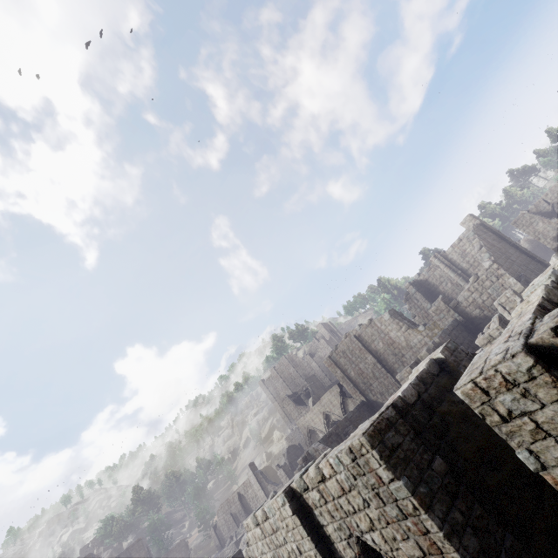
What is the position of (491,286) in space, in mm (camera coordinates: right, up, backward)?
(15813, -552, -20781)

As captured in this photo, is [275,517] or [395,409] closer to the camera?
[395,409]

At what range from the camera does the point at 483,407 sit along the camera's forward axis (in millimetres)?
4215

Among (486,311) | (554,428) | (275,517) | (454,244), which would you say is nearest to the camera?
(554,428)

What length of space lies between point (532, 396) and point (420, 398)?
4.57 meters

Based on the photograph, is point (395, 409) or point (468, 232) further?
point (468, 232)

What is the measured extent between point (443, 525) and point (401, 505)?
2.45 ft

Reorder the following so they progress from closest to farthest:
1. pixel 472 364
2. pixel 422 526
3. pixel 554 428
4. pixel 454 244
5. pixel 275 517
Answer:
pixel 554 428 → pixel 472 364 → pixel 422 526 → pixel 275 517 → pixel 454 244

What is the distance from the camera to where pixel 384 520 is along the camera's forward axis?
20.2ft

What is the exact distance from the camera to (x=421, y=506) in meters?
5.46

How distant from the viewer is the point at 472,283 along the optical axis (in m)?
21.6

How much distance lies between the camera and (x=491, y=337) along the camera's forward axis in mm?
12641

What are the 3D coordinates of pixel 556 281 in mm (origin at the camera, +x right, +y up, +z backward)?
(6127, -48, -6156)

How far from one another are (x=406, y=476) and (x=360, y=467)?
999mm

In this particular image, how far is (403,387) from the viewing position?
8.15 meters

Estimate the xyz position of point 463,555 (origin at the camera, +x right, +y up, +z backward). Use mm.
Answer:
(3351, -5031, -5070)

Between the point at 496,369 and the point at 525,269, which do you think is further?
the point at 525,269

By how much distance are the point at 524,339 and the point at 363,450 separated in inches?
160

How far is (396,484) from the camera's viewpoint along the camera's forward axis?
5742 millimetres

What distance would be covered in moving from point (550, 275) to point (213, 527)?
60.3m

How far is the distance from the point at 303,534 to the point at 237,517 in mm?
46787

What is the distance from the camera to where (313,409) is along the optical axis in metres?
36.9

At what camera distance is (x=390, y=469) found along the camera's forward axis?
5801mm
